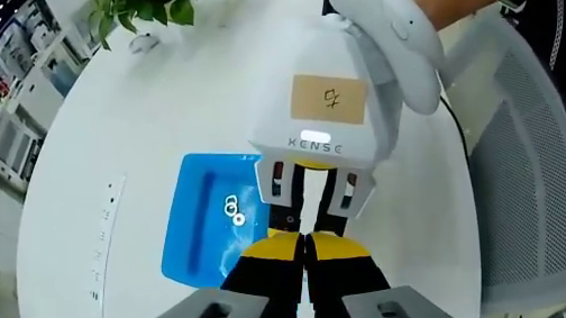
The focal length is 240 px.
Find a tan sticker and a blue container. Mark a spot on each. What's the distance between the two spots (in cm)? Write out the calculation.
Tan sticker: pixel (319, 97), depth ≈ 8.2 cm
Blue container: pixel (204, 243), depth ≈ 26.9 cm
Gap across the image ≈ 21.6 cm
Depth gap = 26.9 − 8.2 = 18.7 cm
Straight-line distance = √(gap across the image² + depth gap²) = √(21.6² + 18.7²) = 28.6 cm
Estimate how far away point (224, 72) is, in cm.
45.4
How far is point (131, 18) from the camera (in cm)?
38.3
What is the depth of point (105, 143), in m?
0.39
